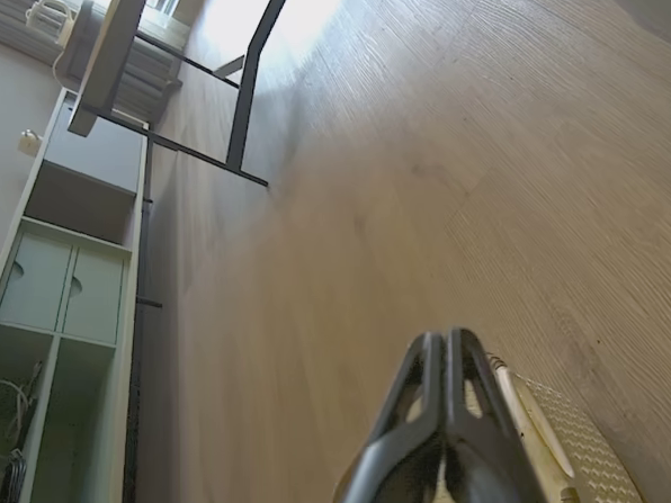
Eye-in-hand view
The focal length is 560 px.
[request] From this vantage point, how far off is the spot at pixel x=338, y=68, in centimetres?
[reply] 136.5
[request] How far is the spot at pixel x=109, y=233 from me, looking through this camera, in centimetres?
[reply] 228.2
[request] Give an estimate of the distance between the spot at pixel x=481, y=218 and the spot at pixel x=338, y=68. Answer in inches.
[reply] 29.8
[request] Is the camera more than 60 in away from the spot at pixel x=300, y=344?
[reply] no
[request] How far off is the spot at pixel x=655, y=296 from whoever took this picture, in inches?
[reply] 19.1
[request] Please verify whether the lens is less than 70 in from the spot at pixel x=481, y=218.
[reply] yes
